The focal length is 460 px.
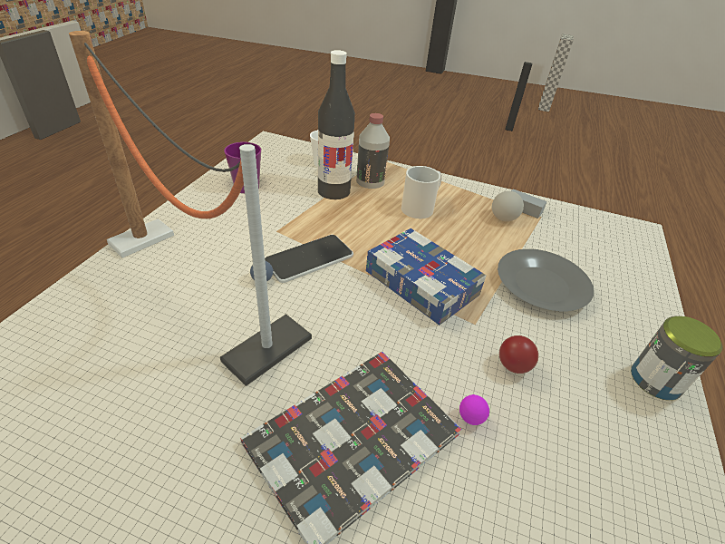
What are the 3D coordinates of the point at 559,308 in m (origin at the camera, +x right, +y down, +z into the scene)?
(0.340, 0.063, 0.785)

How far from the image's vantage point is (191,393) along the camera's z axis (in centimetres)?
62.9

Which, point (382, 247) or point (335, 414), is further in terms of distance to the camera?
point (382, 247)

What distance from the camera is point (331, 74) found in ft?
2.90

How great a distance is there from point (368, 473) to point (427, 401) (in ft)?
0.44

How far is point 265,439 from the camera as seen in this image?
570 mm

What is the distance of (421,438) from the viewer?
586 millimetres

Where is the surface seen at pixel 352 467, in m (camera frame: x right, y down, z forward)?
(-0.012, 0.236, 0.551)

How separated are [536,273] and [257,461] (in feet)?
2.00

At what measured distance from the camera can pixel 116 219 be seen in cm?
196.6

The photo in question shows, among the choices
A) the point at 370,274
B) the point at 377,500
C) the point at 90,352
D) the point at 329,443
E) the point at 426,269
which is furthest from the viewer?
the point at 370,274

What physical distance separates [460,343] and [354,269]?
0.24 m

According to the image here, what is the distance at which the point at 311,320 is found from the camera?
747 millimetres

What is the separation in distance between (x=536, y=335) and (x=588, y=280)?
0.18 metres

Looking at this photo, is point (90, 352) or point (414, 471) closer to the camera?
point (414, 471)

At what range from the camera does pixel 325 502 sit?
518mm

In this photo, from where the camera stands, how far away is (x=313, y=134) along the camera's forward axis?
1.12 metres
